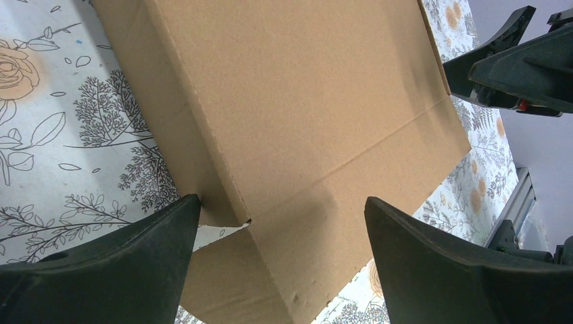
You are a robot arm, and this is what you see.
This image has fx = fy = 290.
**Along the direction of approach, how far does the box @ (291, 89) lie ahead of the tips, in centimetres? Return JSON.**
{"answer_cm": 6.4}

